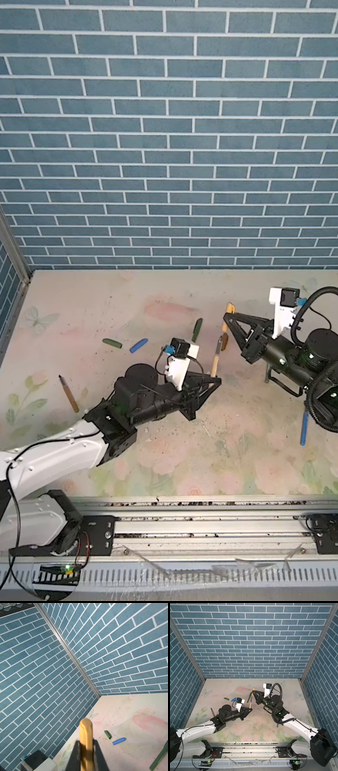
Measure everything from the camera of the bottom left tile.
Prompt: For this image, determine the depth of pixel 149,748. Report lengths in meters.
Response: Pixel 149,748 sits about 0.331 meters away.

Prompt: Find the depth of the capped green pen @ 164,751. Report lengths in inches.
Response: Depth: 11.6 inches.

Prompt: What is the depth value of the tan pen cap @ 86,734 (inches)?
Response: It's about 3.2 inches away.

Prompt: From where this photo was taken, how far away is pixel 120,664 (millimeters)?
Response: 564 millimeters from the camera.

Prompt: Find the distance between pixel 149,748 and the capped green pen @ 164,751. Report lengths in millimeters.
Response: Estimated: 47 millimeters.

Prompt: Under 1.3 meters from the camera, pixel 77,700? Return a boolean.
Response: true

